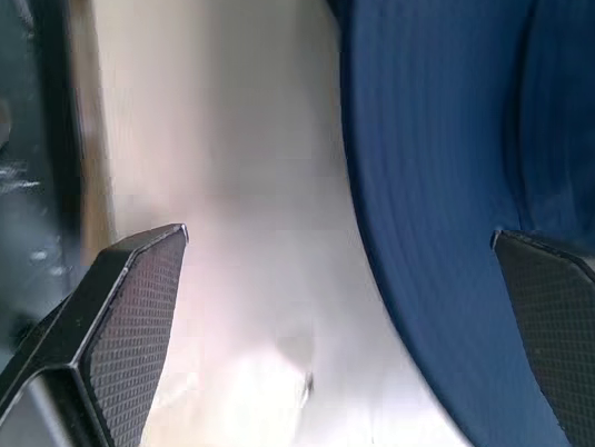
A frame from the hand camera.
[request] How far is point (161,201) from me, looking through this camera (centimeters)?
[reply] 11.0 centimeters
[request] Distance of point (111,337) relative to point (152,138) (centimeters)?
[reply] 6.0 centimeters
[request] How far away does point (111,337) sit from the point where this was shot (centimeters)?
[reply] 6.3 centimeters
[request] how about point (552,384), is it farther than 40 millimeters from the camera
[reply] yep
